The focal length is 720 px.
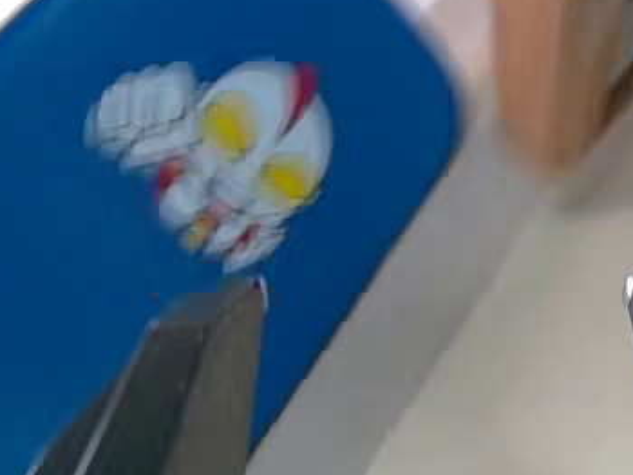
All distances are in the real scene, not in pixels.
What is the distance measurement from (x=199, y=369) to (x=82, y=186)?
182 millimetres

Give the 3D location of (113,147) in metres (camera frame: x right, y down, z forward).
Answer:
(-0.067, -0.030, 0.246)

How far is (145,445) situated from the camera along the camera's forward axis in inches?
2.58

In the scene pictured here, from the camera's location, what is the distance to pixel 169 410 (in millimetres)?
68

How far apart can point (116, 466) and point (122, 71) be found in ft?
0.669

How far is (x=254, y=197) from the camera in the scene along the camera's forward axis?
0.263 metres

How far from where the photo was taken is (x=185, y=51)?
255mm

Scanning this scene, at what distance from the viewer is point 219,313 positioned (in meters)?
0.084

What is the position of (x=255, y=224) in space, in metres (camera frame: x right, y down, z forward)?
(-0.021, -0.004, 0.263)

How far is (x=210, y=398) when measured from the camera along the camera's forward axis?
0.250 feet

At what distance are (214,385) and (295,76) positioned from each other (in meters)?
0.206

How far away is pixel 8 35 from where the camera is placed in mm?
240

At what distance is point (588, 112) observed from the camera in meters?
0.224

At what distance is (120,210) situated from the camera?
0.806 feet

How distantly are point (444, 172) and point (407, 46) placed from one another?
53mm

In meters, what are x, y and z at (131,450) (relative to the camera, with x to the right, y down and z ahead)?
(-0.017, 0.019, 0.065)

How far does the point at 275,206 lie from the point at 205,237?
0.028 m
